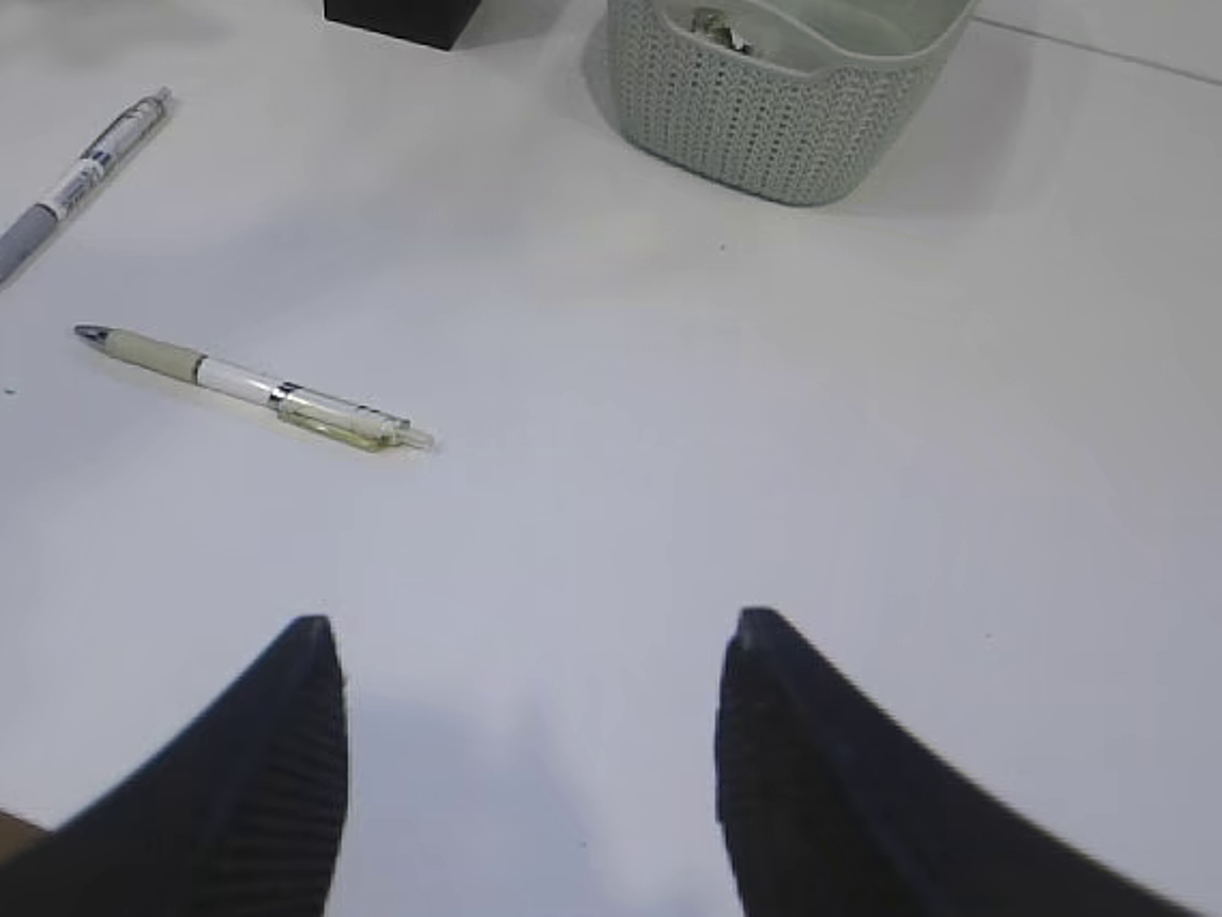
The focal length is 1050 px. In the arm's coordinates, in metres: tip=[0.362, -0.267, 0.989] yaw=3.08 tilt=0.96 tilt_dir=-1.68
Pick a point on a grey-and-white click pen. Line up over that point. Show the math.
Grey-and-white click pen: at (366, 428)
Spot straight below the gripper: (464, 888)
Error right in the image ≈ -0.040 m
Error up in the image ≈ 0.160 m
Image right, in the arm's axes = (cos(yaw), sin(yaw)) = (cos(3.08), sin(3.08)) = (-0.998, 0.062)
Image up, in the arm's axes = (-sin(yaw), cos(yaw)) = (-0.062, -0.998)
Move = error right * image right + error up * image up = -0.040 * (-0.998, 0.062) + 0.160 * (-0.062, -0.998) = (0.030, -0.162) m
Target = tip + move = (0.362, -0.267) + (0.030, -0.162) = (0.392, -0.429) m
Distance to move = sqrt(0.030^2 + (-0.162)^2) = 0.165 m
Lined up before moving (within 0.02 m)? 0.165 >= 0.02, so no
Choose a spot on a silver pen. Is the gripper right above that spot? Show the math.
Silver pen: at (35, 226)
Spot straight below the gripper: (464, 888)
Error right in the image ≈ -0.183 m
Error up in the image ≈ 0.261 m
Image right, in the arm's axes = (cos(yaw), sin(yaw)) = (cos(3.08), sin(3.08)) = (-0.998, 0.062)
Image up, in the arm's axes = (-sin(yaw), cos(yaw)) = (-0.062, -0.998)
Move = error right * image right + error up * image up = -0.183 * (-0.998, 0.062) + 0.261 * (-0.062, -0.998) = (0.166, -0.272) m
Target = tip + move = (0.362, -0.267) + (0.166, -0.272) = (0.528, -0.539) m
Distance to move = sqrt(0.166^2 + (-0.272)^2) = 0.319 m
Lined up (within 0.02 m)? 0.319 >= 0.02, so no
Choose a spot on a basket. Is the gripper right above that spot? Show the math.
Basket: at (772, 65)
Spot straight below the gripper: (464, 888)
Error right in the image ≈ 0.119 m
Error up in the image ≈ 0.302 m
Image right, in the arm's axes = (cos(yaw), sin(yaw)) = (cos(3.08), sin(3.08)) = (-0.998, 0.062)
Image up, in the arm's axes = (-sin(yaw), cos(yaw)) = (-0.062, -0.998)
Move = error right * image right + error up * image up = 0.119 * (-0.998, 0.062) + 0.302 * (-0.062, -0.998) = (-0.137, -0.294) m
Target = tip + move = (0.362, -0.267) + (-0.137, -0.294) = (0.225, -0.561) m
Distance to move = sqrt((-0.137)^2 + (-0.294)^2) = 0.324 m
Lined up (within 0.02 m)? 0.324 >= 0.02, so no
